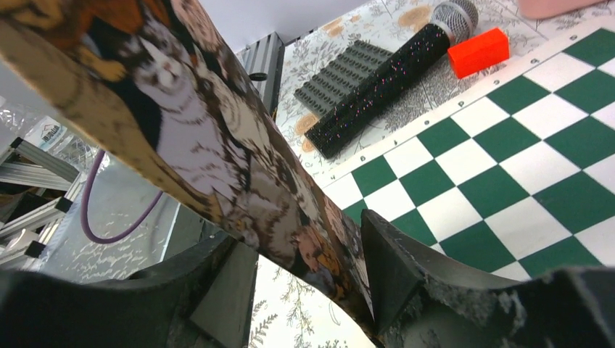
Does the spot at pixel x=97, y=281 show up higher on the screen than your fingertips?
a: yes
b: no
b
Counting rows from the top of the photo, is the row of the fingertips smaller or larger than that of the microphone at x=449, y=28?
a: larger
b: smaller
a
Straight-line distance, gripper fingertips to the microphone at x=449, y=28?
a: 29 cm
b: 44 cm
a
